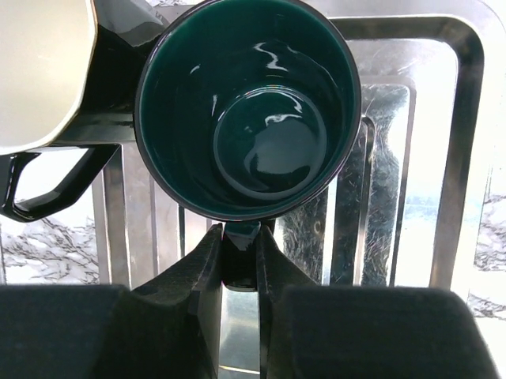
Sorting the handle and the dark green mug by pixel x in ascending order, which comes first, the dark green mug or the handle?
the handle
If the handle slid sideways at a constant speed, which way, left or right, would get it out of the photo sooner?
left
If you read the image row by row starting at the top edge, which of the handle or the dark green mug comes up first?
the dark green mug
